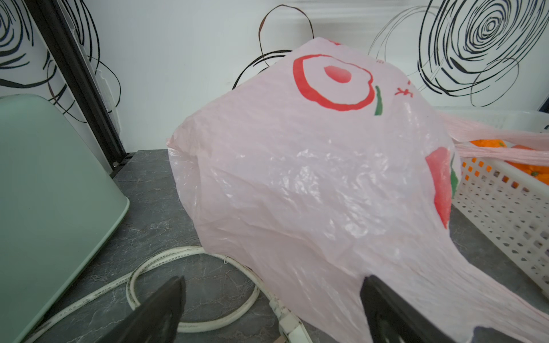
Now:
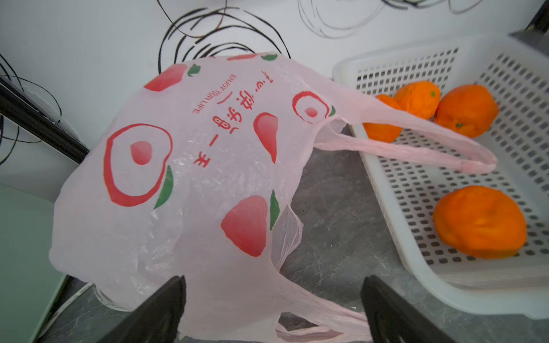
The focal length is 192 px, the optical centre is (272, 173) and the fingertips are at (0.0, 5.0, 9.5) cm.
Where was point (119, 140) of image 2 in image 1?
[310, 62]
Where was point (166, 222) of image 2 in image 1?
[393, 130]
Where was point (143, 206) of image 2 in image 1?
[357, 112]
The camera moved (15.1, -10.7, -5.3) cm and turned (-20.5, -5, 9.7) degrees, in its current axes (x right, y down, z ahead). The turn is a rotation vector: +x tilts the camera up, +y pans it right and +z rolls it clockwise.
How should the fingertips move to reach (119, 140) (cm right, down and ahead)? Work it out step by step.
In image 1: (310, 62)
Lens distortion: small
Without the rotation = (310, 62) rotated by (20.5, 5, -9.7) degrees = (311, -74)
Disparity in y = -74 - 140 = -214 px
Pixels from centre = -74 - 173 = -247 px
Depth = (focal length * move down - pixels from centre * move ahead) / disparity = (192 * (-10.7) - (-247) * (-5.3)) / (-214) = (-2054.4 - 1309.1) / (-214) = -3363.5 / (-214) = 15.7 cm
Right of the camera ≈ -12.5 cm
Down from the camera ≈ -2.5 cm
From the fingertips = (right, down, depth) - fingertips = (-12.5, -2.5, 15.7) - (0.0, 5.0, 9.5) = (-12.5, -7.5, 6.2) cm
Is that point where the fingertips would close? no
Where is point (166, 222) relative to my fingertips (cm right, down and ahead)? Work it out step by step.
In image 1: (393, 130)
Lens distortion: small
Without the rotation = (393, 130) rotated by (20.5, 5, -9.7) degrees = (427, 12)
Disparity in x = 427 - 166 = 261 px
Pixels from centre = 427 - 272 = 155 px
Depth = (focal length * move right - pixels from centre * move ahead) / disparity = (192 * 15.1 - 155 * (-5.3)) / 261 = (2899.2 - (-821.5)) / 261 = 3720.7 / 261 = 14.3 cm
Right of the camera = (x - centre x) * depth / focal length = (166 - 272) * 14.3 / 192 = -7.9 cm
Down from the camera = (y - centre y) * depth / focal length = (222 - 173) * 14.3 / 192 = 3.6 cm
From the fingertips = (right, down, depth) - fingertips = (-7.9, 3.6, 14.3) - (0.0, 5.0, 9.5) = (-7.9, -1.4, 4.8) cm
Is that point where the fingertips would close? no
